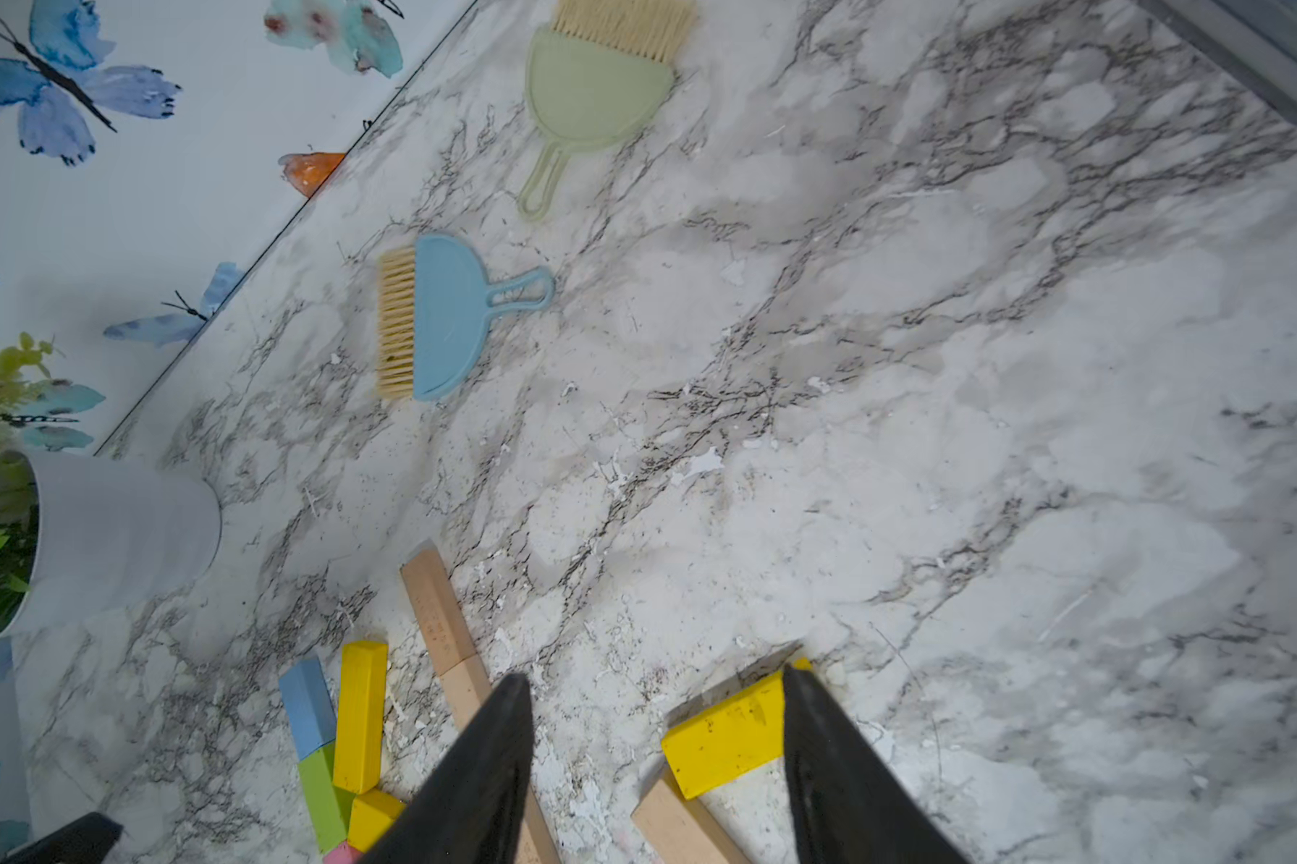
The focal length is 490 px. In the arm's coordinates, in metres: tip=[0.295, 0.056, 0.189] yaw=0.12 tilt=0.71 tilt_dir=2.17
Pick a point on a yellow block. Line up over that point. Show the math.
Yellow block: at (729, 739)
Spot straight below the gripper: (771, 579)
Offset right in the image: about -0.021 m
Offset up in the image: about -0.074 m
Image right, in the arm's axes = (cos(yaw), sin(yaw)) = (cos(0.12), sin(0.12)) = (0.993, 0.120)
Image up, in the arm's axes = (-sin(yaw), cos(yaw)) = (-0.120, 0.993)
Move = offset right * image right + offset up * image up = -0.021 * (0.993, 0.120) + (-0.074) * (-0.120, 0.993) = (-0.012, -0.076) m
New position = tip + move = (0.295, 0.056) + (-0.012, -0.076) = (0.283, -0.020) m
Distance to move = sqrt((-0.012)^2 + (-0.076)^2) = 0.077 m
Already lined up (within 0.02 m)? 0.077 >= 0.02, so no
